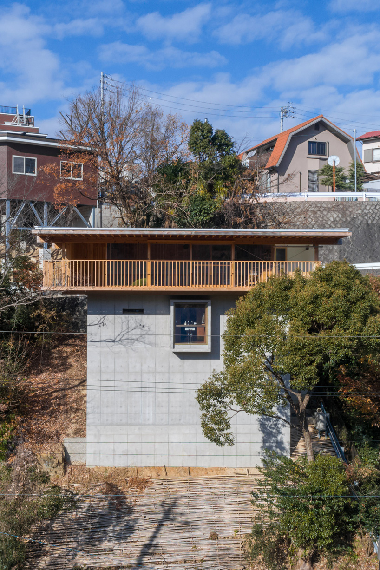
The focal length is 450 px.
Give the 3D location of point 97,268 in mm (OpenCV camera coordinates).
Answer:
(-3524, -639, 17188)

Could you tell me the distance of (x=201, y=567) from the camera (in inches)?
508

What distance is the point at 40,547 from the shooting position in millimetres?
13141

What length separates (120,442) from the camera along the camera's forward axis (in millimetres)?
16266

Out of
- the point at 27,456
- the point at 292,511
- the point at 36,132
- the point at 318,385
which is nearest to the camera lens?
the point at 292,511

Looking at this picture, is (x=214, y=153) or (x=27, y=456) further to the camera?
(x=214, y=153)

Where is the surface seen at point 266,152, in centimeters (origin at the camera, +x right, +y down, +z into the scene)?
(603, -1045, 3550)

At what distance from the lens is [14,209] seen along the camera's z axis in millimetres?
25812

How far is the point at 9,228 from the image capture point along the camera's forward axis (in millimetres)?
24984

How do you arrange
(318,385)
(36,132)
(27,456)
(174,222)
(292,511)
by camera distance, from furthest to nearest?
(36,132) > (174,222) > (318,385) > (27,456) > (292,511)

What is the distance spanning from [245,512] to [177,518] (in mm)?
2213

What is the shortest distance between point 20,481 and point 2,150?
1850 cm

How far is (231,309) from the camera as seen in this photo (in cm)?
1413

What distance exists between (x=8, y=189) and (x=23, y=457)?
50.6 ft

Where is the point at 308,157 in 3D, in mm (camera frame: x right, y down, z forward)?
(8990, -9641, 34062)

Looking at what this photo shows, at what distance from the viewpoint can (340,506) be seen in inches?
484

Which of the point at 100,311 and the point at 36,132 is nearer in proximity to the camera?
the point at 100,311

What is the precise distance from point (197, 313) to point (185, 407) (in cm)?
347

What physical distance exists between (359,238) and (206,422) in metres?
16.7

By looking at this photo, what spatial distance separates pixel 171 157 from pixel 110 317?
42.5ft

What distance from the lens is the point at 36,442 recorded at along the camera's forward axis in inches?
634

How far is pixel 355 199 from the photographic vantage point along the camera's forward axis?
28703 mm
